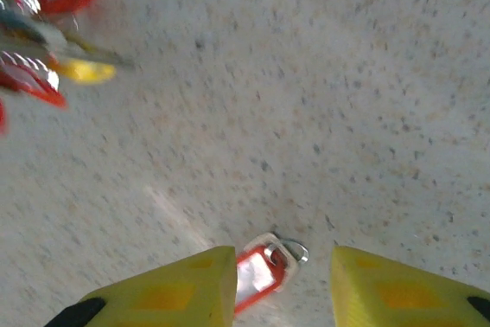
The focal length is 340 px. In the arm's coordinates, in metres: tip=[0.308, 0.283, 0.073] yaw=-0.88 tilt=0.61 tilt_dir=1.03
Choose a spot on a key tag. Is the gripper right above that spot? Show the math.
Key tag: at (265, 266)
Going straight down, the gripper lands at: (314, 227)
Offset right in the picture ≈ -0.023 m
Offset up in the picture ≈ -0.019 m
Picture right, in the arm's axes = (cos(yaw), sin(yaw)) = (cos(-0.88), sin(-0.88)) = (0.637, -0.771)
Picture up, in the arm's axes = (-sin(yaw), cos(yaw)) = (0.771, 0.637)
Move = offset right * picture right + offset up * picture up = -0.023 * (0.637, -0.771) + (-0.019) * (0.771, 0.637) = (-0.029, 0.006) m
Goal = tip + move = (0.308, 0.283) + (-0.029, 0.006) = (0.279, 0.289) m
Distance to move = sqrt((-0.029)^2 + 0.006^2) = 0.030 m
Lined up (within 0.02 m)? 0.030 >= 0.02, so no
